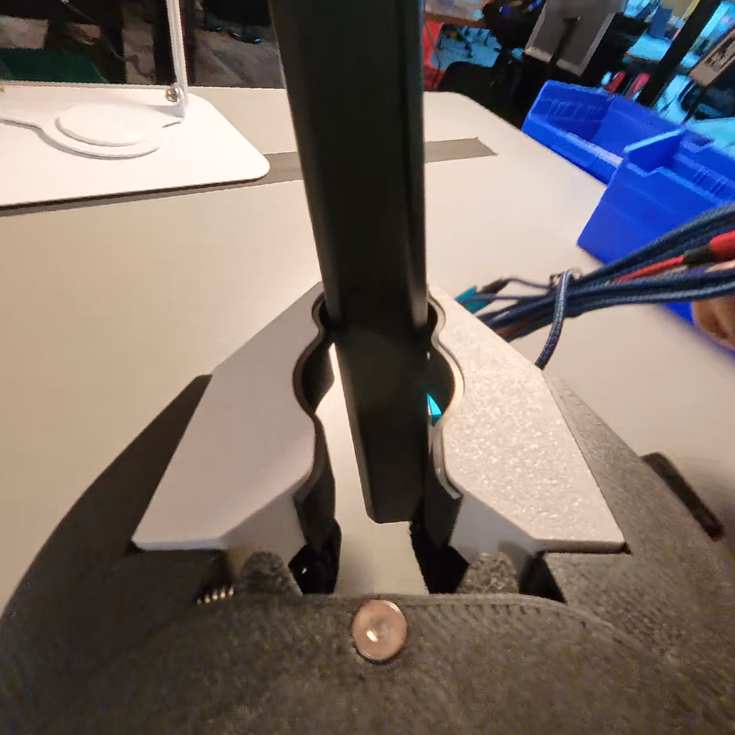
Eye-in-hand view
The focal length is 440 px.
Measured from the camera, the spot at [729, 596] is 59 mm away.
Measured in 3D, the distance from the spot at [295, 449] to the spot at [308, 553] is 134 mm.
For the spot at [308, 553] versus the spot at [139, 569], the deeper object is the spot at [308, 553].
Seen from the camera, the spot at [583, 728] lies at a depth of 46 mm.
